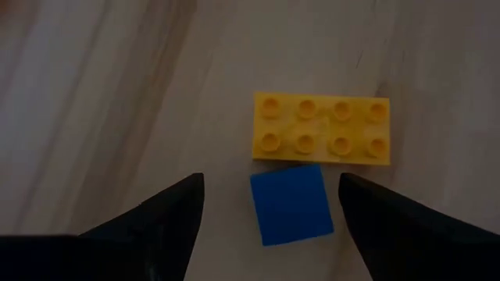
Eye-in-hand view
Question: Current distance from fingertips to the yellow eight-stud brick, in cm? Leave out the unit.
Answer: 3.5

Question: how much left or right till im lined up with the small blue cube
I need it in cm.
Answer: right by 0.6

